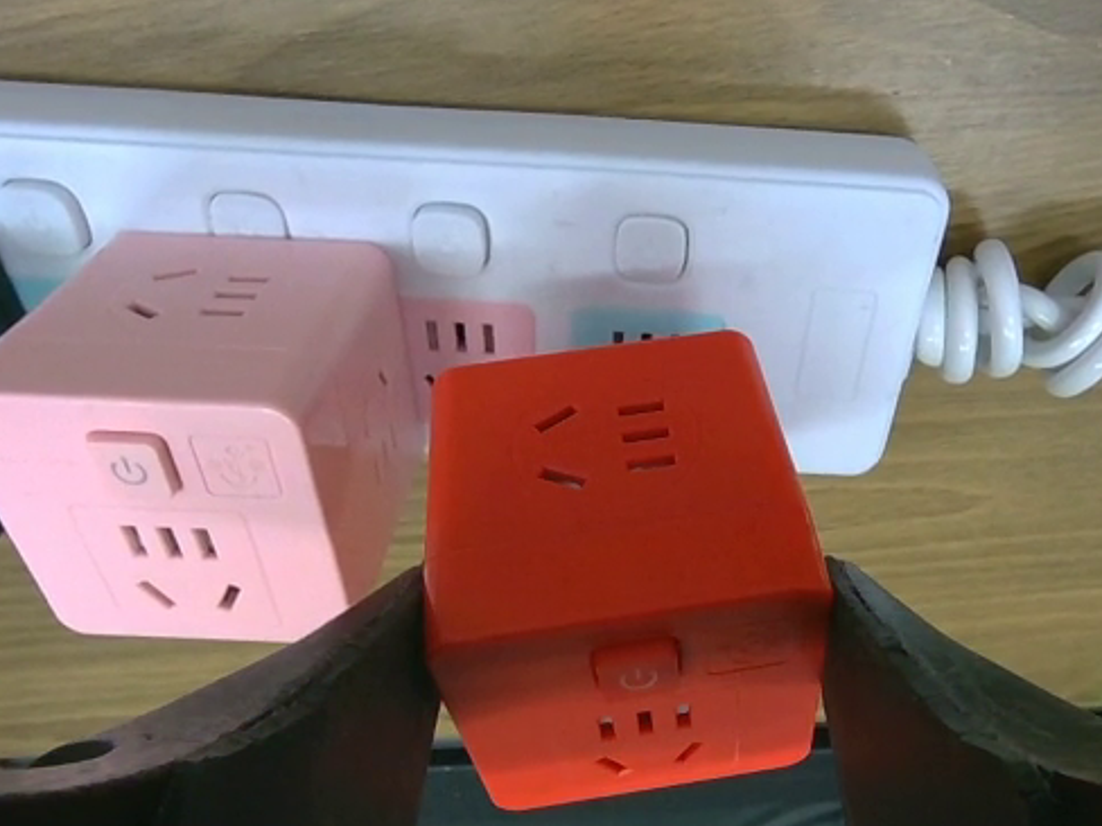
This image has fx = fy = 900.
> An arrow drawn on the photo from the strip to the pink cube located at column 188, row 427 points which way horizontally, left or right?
left
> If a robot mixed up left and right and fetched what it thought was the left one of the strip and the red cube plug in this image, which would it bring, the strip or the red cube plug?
the strip
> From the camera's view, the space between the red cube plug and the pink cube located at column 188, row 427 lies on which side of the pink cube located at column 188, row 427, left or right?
right
